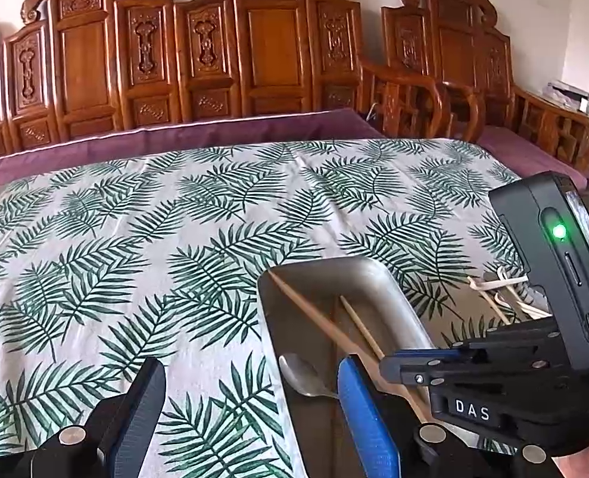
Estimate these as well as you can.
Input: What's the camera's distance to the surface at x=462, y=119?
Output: 97.4 cm or so.
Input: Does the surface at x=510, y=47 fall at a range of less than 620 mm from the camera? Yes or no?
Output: no
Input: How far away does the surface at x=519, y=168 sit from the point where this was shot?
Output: Its depth is about 100.8 cm.
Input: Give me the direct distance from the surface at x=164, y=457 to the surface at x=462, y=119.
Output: About 109.2 cm.
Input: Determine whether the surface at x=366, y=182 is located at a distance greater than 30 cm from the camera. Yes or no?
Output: yes
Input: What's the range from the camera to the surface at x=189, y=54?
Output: Approximately 118.0 cm.
